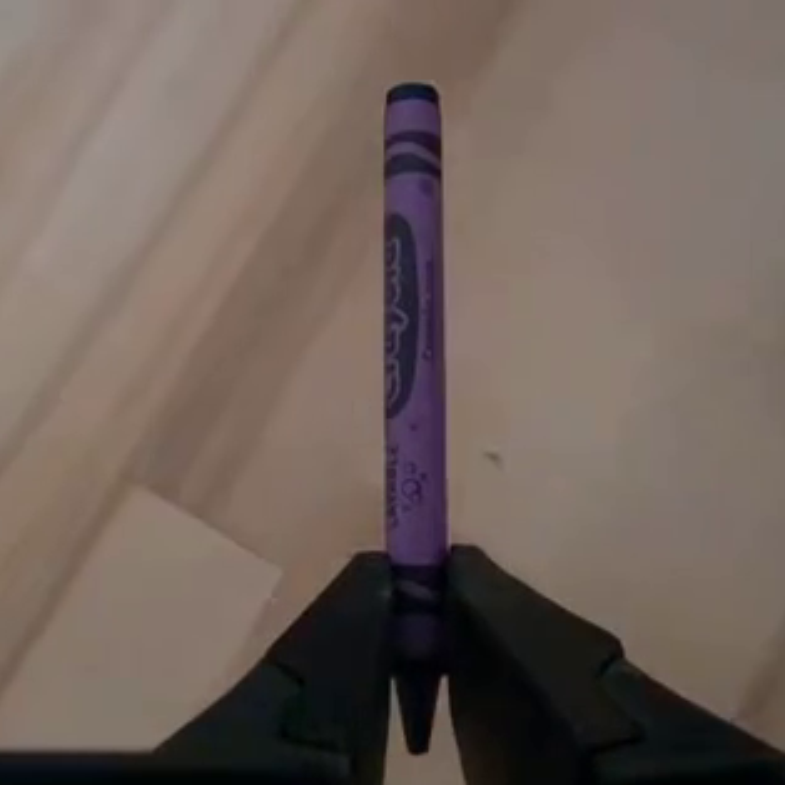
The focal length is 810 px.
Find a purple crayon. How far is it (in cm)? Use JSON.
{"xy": [414, 287], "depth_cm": 10.6}
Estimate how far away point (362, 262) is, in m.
0.190
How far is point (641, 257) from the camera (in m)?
0.179
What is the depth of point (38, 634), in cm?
18.4
